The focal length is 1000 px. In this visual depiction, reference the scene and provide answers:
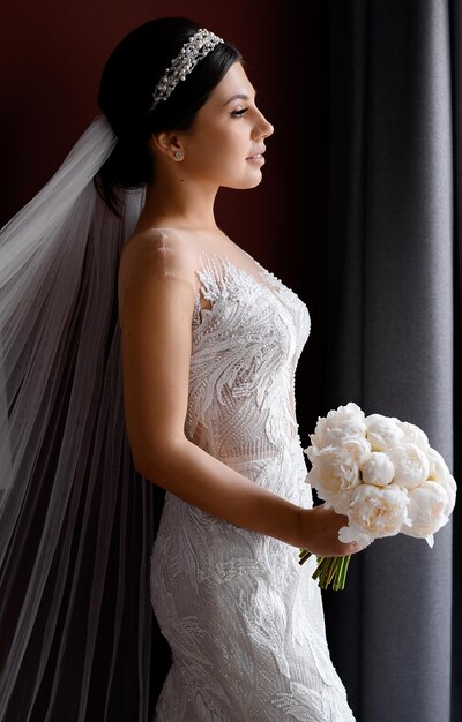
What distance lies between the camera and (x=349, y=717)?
1882 millimetres

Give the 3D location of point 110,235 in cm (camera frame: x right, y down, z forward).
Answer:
(-27, -28, 220)

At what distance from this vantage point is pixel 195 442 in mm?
2010

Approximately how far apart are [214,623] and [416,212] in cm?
117

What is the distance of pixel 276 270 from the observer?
2.73 metres

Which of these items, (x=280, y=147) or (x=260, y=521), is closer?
(x=260, y=521)

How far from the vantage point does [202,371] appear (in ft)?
6.46

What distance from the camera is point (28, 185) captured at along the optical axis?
7.42 ft

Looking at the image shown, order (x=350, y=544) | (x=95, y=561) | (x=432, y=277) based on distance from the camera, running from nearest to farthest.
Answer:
1. (x=350, y=544)
2. (x=95, y=561)
3. (x=432, y=277)

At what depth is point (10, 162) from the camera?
222cm

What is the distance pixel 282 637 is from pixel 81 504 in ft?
1.79

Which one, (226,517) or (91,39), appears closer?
(226,517)

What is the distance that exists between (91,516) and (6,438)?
28 centimetres

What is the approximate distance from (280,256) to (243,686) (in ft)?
4.11

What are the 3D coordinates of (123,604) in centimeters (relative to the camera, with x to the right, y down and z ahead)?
(-24, 54, 219)

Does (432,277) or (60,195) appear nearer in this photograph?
(60,195)

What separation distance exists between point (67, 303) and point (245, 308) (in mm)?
386

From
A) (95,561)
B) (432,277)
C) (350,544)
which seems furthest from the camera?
(432,277)

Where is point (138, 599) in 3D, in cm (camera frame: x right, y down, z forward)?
(-21, 53, 221)

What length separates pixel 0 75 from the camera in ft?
7.14

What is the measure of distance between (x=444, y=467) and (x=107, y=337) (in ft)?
2.69

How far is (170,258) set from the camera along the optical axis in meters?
1.91

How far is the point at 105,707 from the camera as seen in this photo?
2.19 meters
